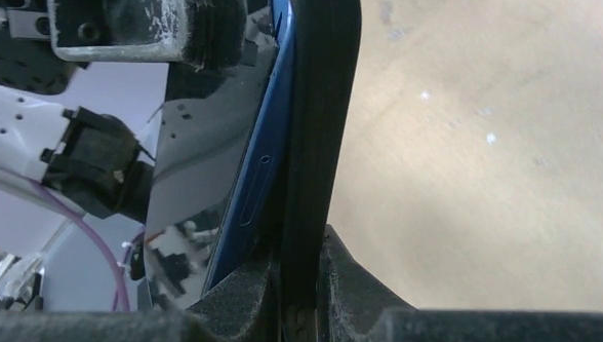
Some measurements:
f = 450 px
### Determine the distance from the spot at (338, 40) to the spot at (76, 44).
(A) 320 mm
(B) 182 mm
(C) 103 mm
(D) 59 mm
(C)

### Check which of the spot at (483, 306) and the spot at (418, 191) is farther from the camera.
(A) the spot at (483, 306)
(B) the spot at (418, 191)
(B)

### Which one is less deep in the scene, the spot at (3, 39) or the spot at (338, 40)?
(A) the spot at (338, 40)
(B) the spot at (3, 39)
(A)

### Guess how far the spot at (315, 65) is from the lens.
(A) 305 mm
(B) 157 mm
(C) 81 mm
(C)

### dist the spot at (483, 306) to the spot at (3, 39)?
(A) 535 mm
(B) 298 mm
(B)

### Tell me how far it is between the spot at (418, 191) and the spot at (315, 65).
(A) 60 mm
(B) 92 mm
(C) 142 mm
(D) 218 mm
(D)

